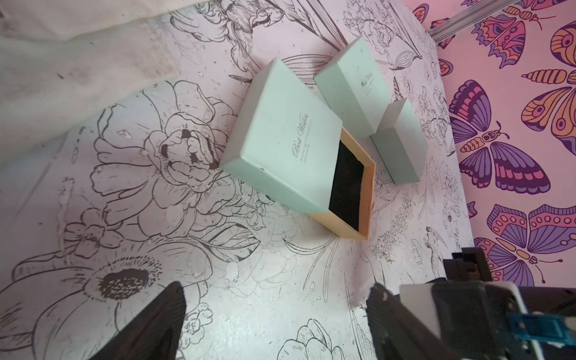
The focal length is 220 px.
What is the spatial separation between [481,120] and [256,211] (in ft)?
2.406

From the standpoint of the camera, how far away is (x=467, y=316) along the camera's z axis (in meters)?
0.128

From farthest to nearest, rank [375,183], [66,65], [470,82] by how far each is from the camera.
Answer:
[470,82], [375,183], [66,65]

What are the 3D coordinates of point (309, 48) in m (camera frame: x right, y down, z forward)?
(0.026, -0.152, 0.268)

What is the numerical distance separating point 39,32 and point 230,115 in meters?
0.112

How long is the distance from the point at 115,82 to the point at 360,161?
0.242 meters

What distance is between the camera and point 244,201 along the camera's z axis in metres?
0.182

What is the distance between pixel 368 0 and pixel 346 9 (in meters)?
0.109

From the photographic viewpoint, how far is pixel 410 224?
0.379m

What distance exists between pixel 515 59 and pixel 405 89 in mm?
374

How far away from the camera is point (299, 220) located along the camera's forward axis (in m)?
0.218

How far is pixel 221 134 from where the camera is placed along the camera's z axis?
0.574 ft

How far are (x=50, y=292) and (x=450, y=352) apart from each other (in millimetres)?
166

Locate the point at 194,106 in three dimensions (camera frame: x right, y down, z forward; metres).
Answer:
(-0.072, -0.052, 0.163)

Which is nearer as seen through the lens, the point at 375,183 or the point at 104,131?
the point at 104,131

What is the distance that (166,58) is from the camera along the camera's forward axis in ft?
0.479

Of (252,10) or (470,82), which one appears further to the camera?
(470,82)

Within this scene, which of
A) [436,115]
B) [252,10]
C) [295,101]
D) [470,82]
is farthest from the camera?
[470,82]

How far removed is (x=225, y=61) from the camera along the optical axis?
18.6 centimetres

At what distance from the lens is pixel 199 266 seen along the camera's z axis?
15.2 cm

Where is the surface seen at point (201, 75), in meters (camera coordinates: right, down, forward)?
(-0.069, -0.078, 0.170)

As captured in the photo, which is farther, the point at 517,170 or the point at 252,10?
the point at 517,170

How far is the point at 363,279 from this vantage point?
0.896 ft
